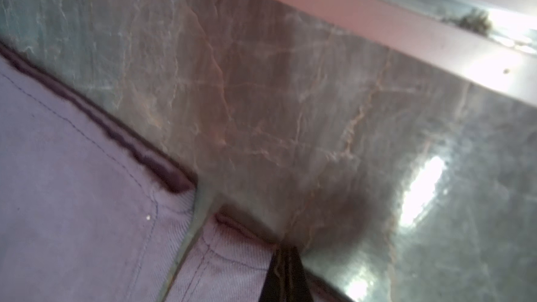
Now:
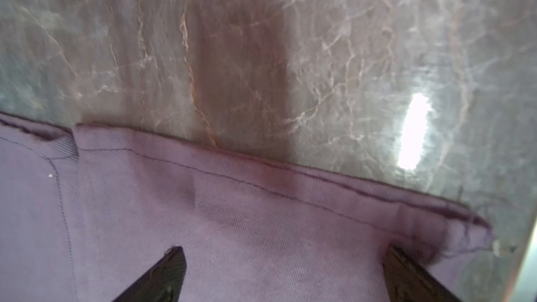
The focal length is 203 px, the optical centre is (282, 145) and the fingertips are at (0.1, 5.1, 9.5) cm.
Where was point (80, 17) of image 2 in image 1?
[273, 63]
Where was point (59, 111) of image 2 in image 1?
[183, 143]
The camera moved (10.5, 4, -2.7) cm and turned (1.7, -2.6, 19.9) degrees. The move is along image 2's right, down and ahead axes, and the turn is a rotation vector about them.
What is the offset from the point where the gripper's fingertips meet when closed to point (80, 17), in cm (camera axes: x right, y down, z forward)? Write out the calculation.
Same point in image 1: (273, 63)
Lens distortion: small
Without the rotation = (273, 63) rotated by (-1.7, 2.6, -19.9) degrees = (256, 76)
Parallax in x = 256 - 80 = 176 px
Pixels from centre = 256 - 282 = -26 px
Depth = (focal length * move right - pixels from centre * move ahead) / parallax = (203 * 10.5 - (-26) * (-2.7)) / 176 = (2131.5 - 70.2) / 176 = 2061.3 / 176 = 11.7 cm
Right of the camera ~ -11.7 cm
Down from the camera ~ -6.9 cm
Offset = (right, down, depth) - fingertips = (-11.7, -6.9, 11.7) - (0.1, 5.1, 9.5) = (-11.8, -12.0, 2.2) cm
Between the fingers? no
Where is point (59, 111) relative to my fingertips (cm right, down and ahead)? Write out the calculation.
Same point in image 1: (183, 143)
Lens distortion: small
Without the rotation = (183, 143) rotated by (-1.7, 2.6, -19.9) degrees = (200, 181)
Parallax in x = 200 - 59 = 141 px
Pixels from centre = 200 - 282 = -82 px
Depth = (focal length * move right - pixels from centre * move ahead) / parallax = (203 * 10.5 - (-82) * (-2.7)) / 141 = (2131.5 - 221.4) / 141 = 1910.1 / 141 = 13.5 cm
Right of the camera ~ -14.8 cm
Down from the camera ~ -2.1 cm
Offset = (right, down, depth) - fingertips = (-14.8, -2.1, 13.5) - (0.1, 5.1, 9.5) = (-14.9, -7.2, 4.0) cm
Between the fingers? no
